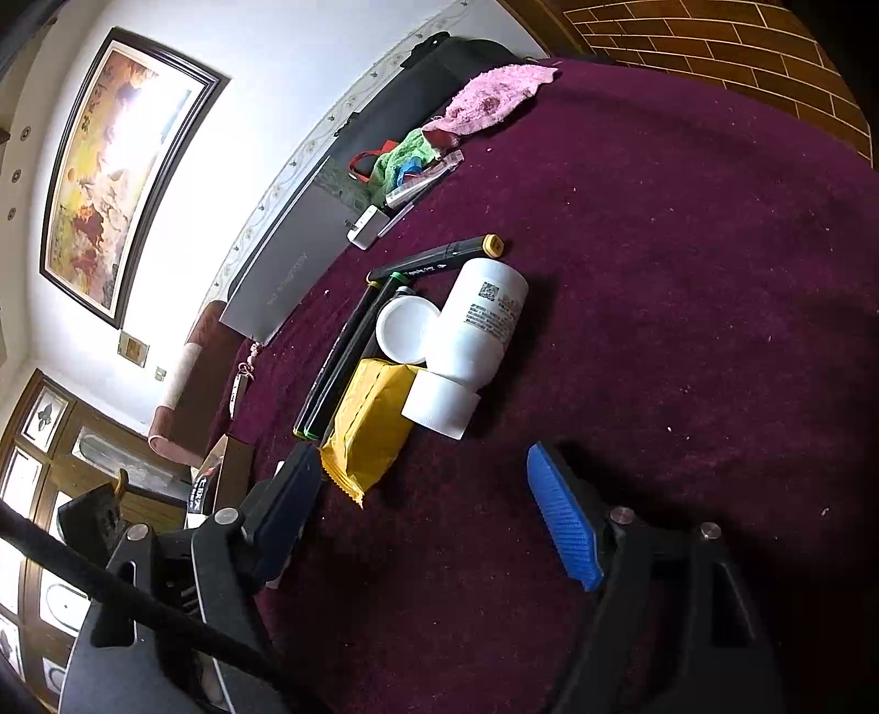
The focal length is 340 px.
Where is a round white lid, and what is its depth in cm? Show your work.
Location: (407, 330)
Edge pixels: (393, 361), (415, 295)
Span in pixels = √((415 - 393)² + (361 - 295)²) = 70 px
True span ≈ 3.5 cm
Depth = focal length × true span / span in pixels = 340 × 3.5 / 70 = 17.0 cm
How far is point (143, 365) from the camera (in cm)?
201.2
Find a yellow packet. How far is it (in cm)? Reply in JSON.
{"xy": [368, 429], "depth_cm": 16.6}
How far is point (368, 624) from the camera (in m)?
0.130
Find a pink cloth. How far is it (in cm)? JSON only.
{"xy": [495, 94], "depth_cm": 26.6}
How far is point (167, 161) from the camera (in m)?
1.130
